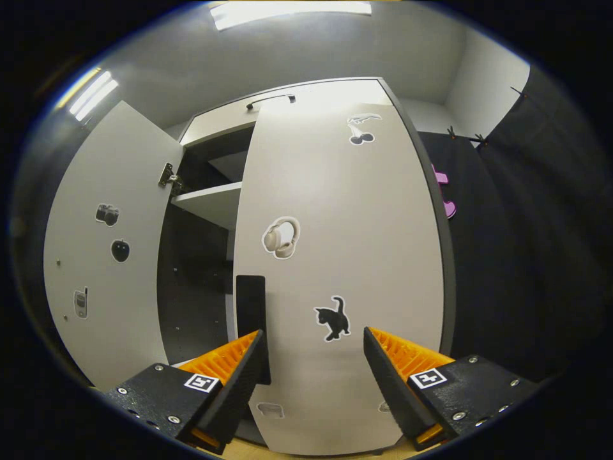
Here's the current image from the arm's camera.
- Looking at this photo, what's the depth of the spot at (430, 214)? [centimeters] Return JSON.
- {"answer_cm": 21.4}
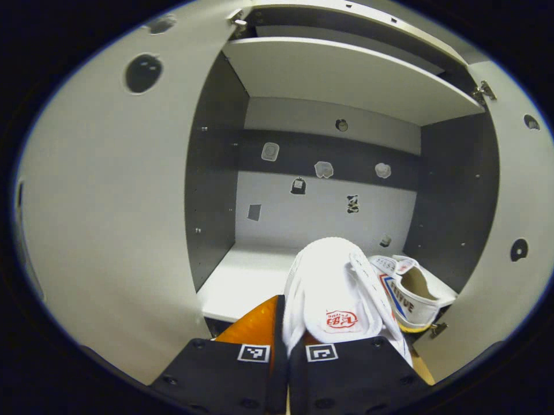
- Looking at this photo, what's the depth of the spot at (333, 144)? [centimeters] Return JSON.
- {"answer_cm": 40.5}
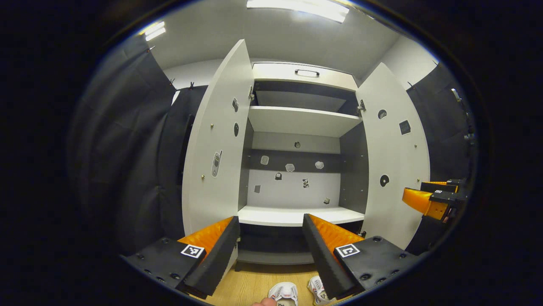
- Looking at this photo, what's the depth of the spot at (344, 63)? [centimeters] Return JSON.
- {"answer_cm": 131.4}
